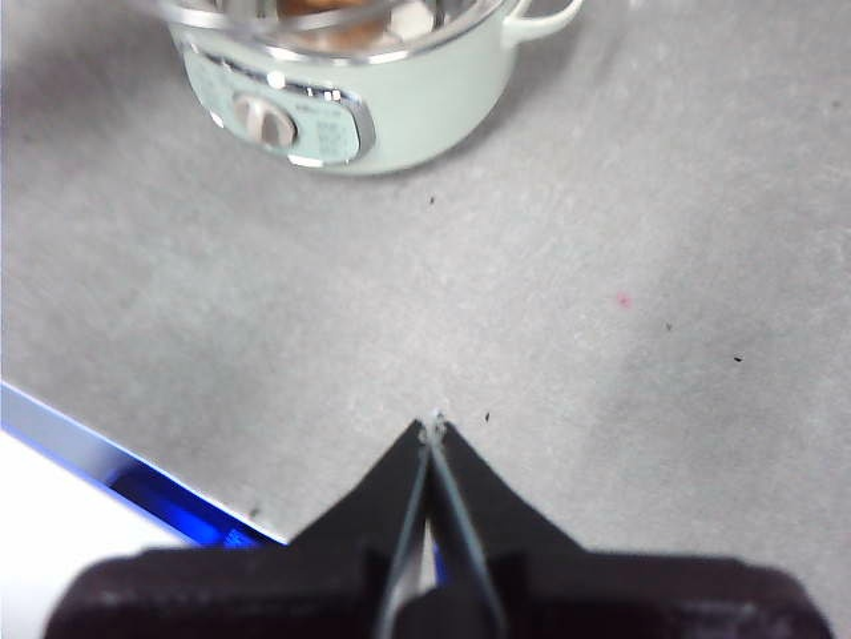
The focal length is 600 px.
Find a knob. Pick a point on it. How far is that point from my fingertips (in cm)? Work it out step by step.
Where the fingertips would meet: at (435, 433), depth ≈ 13.4 cm
Knob: at (267, 123), depth ≈ 36.0 cm
Ahead = object depth − fingertip depth = 36.0 − 13.4 = 22.6 cm
Right of the fingertips ≈ -10.1 cm
Down from the fingertips ≈ -14.2 cm
Total distance = √(ahead² + right² + down²) = √(22.6² + (-10.1)² + (-14.2)²) = 28.5 cm
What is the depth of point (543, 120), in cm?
48.1
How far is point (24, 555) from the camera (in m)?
0.369
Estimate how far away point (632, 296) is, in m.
0.444
